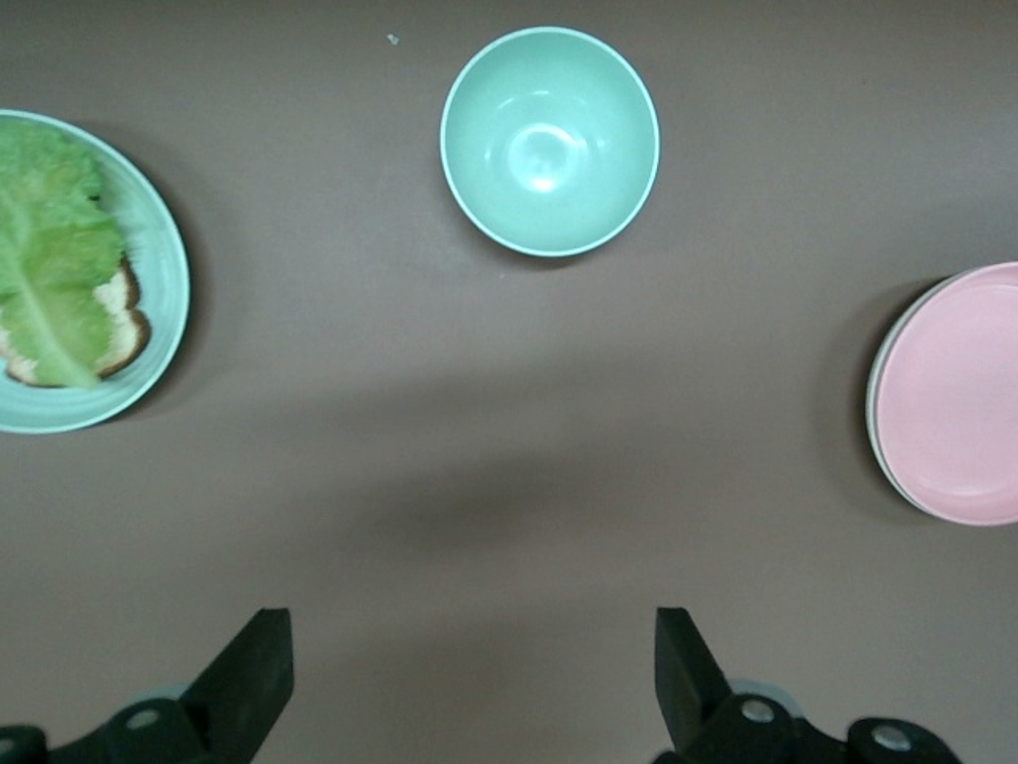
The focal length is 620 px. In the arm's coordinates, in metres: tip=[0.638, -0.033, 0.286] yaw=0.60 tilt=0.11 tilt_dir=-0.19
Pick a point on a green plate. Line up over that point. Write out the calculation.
Green plate: at (29, 409)
Where the gripper would land: (467, 409)
Error right in the picture ≈ -0.291 m
Error up in the picture ≈ 0.014 m
Picture right, in the arm's axes = (cos(yaw), sin(yaw)) = (cos(0.60), sin(0.60)) = (0.825, 0.565)
Picture up, in the arm's axes = (-sin(yaw), cos(yaw)) = (-0.565, 0.825)
Move = error right * picture right + error up * picture up = -0.291 * (0.825, 0.565) + 0.014 * (-0.565, 0.825) = (-0.248, -0.153) m
Goal = tip + move = (0.638, -0.033) + (-0.248, -0.153) = (0.390, -0.186) m
Length of the move = sqrt((-0.248)^2 + (-0.153)^2) = 0.291 m
Already lined up (within 0.02 m)? 0.291 >= 0.02, so no
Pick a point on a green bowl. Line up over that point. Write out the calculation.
Green bowl: at (549, 142)
Where the gripper would land: (467, 409)
Error right in the picture ≈ 0.062 m
Error up in the picture ≈ 0.181 m
Picture right, in the arm's axes = (cos(yaw), sin(yaw)) = (cos(0.60), sin(0.60)) = (0.825, 0.565)
Picture up, in the arm's axes = (-sin(yaw), cos(yaw)) = (-0.565, 0.825)
Move = error right * picture right + error up * picture up = 0.062 * (0.825, 0.565) + 0.181 * (-0.565, 0.825) = (-0.051, 0.184) m
Goal = tip + move = (0.638, -0.033) + (-0.051, 0.184) = (0.587, 0.151) m
Length of the move = sqrt((-0.051)^2 + 0.184^2) = 0.191 m
Already lined up (within 0.02 m)? 0.191 >= 0.02, so no
